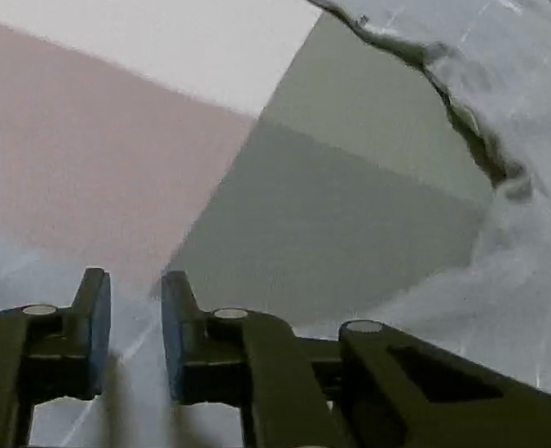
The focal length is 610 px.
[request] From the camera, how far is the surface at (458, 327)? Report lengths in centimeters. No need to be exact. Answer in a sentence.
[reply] The camera is 22 cm from the surface at (458, 327).
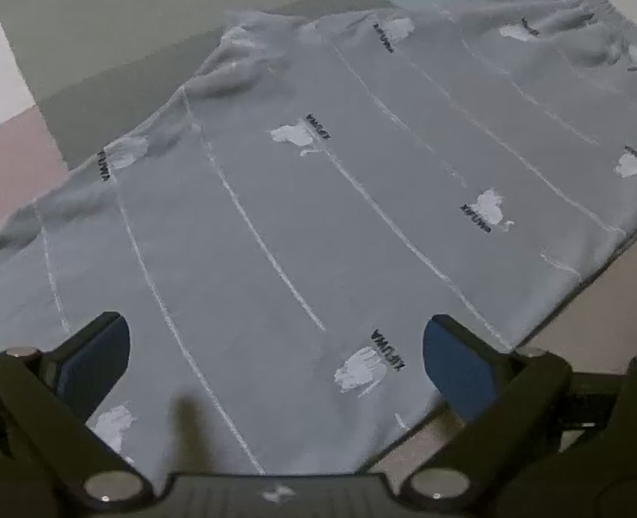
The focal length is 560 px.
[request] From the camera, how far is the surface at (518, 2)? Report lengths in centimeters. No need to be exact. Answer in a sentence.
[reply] The camera is 35 cm from the surface at (518, 2).
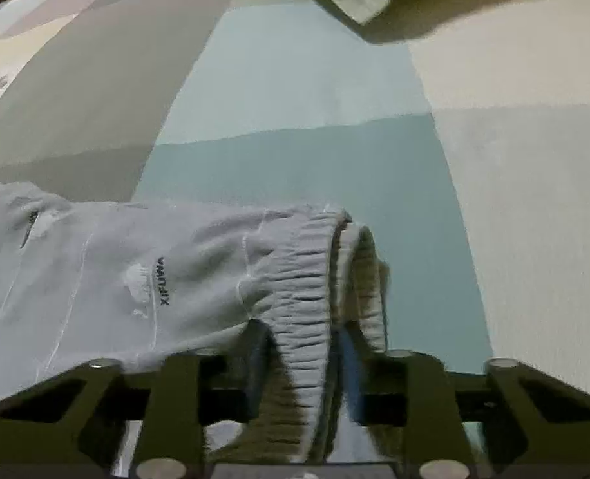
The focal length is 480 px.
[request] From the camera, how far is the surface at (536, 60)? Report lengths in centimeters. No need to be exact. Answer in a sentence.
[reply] The camera is 30 cm from the surface at (536, 60).
